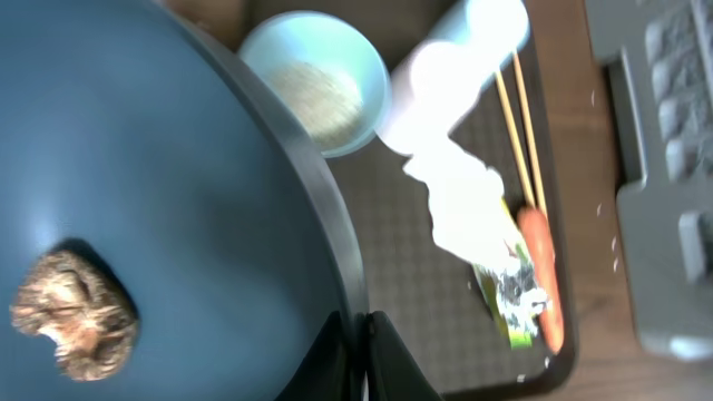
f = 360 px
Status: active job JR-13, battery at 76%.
- Can you tell how far the spot at [614, 168] is from the camera in centimeters? No need to be exact.
- The depth is 40 centimeters.
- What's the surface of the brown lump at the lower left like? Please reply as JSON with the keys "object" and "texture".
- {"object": "brown lump", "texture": "rough and wrinkled"}
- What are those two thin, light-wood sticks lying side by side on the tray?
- They look like chopsticks
- Compute the depth of the spot at [432, 162] in camera coordinates. Measure in centimeters. No need to be exact.
- Roughly 34 centimeters from the viewpoint.
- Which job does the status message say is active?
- The active job is JR-13.
- What's the camera's distance to the spot at [515, 105] in centimeters? No need to be exact.
- Close to 37 centimeters.
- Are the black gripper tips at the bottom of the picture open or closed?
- Closed, or nearly so
- Assess if the spot at [256, 18] is at a larger distance from the camera than the dark-blue plate seen at [167, 167]. Answer yes or no.
- Yes.
